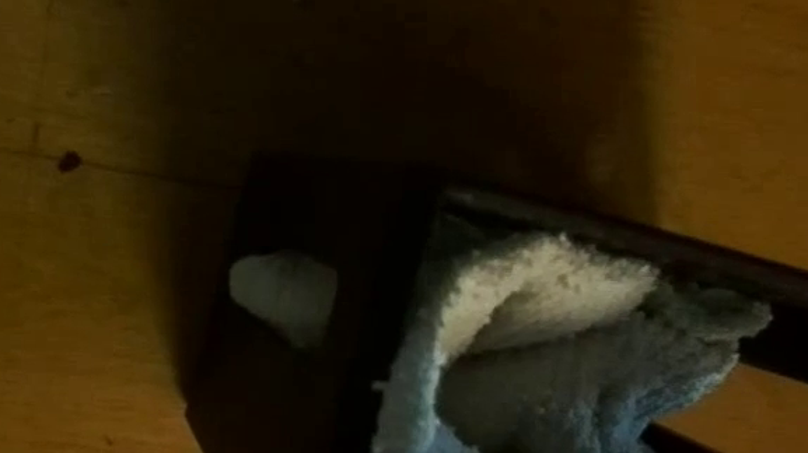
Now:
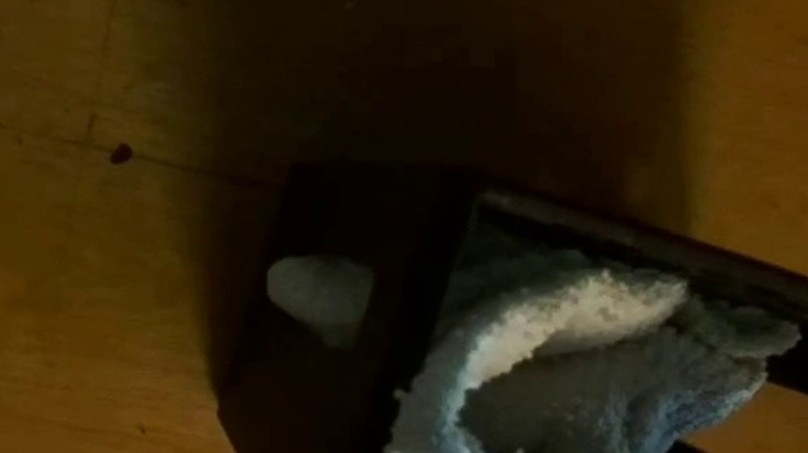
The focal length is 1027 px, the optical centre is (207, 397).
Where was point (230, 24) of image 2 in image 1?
[173, 22]
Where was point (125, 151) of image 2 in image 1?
[73, 159]
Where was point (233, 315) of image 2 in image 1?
[194, 320]
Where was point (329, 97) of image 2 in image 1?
[280, 91]
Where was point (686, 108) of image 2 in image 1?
[644, 82]
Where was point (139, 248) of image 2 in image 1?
[94, 257]
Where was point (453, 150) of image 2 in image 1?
[409, 138]
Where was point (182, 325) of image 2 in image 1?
[143, 333]
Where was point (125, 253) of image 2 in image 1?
[80, 263]
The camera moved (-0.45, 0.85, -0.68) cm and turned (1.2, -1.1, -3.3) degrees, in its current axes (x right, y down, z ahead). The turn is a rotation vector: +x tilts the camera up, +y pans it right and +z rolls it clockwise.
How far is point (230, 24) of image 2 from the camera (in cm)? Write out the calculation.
Match in image 1: (173, 22)
Lens distortion: small
With the camera's turn undone = (173, 22) rotated by (-1.2, 1.1, 3.3) degrees = (214, 46)
Disparity in y = 46 - 24 = 22 px
Pixels from centre = 46 - 397 = -351 px
Depth = (focal length * move down - pixels from centre * move ahead) / disparity = (1027 * 0.85 - (-351) * (-0.68)) / 22 = (872.95 - 238.68) / 22 = 634.27 / 22 = 28.8 cm
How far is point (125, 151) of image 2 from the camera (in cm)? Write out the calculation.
Match in image 1: (73, 159)
Lens distortion: small
With the camera's turn undone = (73, 159) rotated by (-1.2, 1.1, 3.3) degrees = (107, 175)
Disparity in y = 175 - 151 = 24 px
Pixels from centre = 175 - 397 = -222 px
Depth = (focal length * move down - pixels from centre * move ahead) / disparity = (1027 * 0.85 - (-222) * (-0.68)) / 24 = (872.95 - 150.96) / 24 = 721.99 / 24 = 30.1 cm
